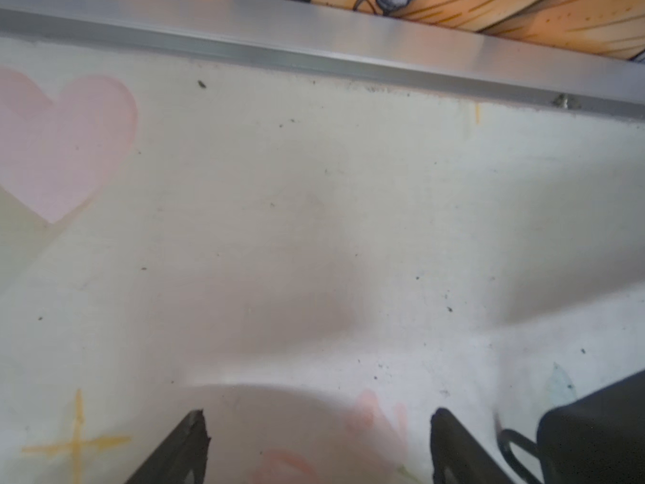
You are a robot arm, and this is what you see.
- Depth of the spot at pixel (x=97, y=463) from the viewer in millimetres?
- 102 millimetres
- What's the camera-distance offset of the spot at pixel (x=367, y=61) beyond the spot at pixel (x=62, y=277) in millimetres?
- 42 millimetres
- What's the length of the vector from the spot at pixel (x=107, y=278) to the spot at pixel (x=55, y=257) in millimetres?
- 17 millimetres
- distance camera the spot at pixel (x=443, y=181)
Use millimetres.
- 134 millimetres
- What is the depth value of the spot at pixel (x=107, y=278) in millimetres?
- 107 millimetres
